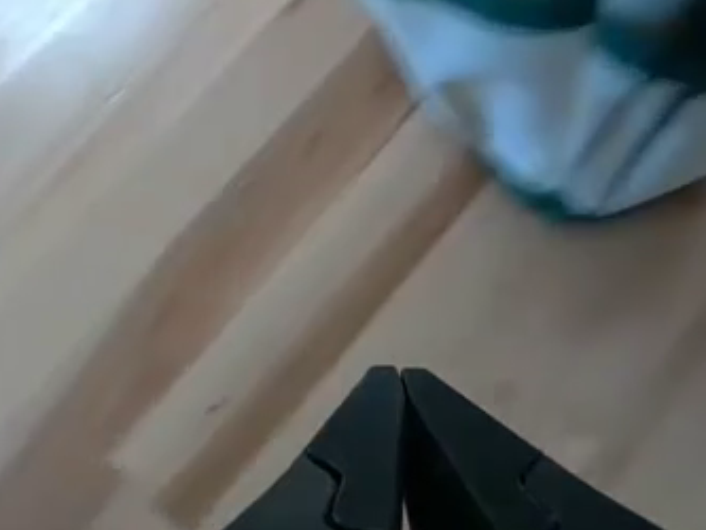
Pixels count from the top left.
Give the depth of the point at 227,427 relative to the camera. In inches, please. 10.0
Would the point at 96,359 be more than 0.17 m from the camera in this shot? Yes.
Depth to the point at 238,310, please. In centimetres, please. 27.1
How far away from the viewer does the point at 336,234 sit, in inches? 11.0
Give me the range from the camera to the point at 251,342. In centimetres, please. 26.5
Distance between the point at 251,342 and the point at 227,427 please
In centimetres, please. 3.4
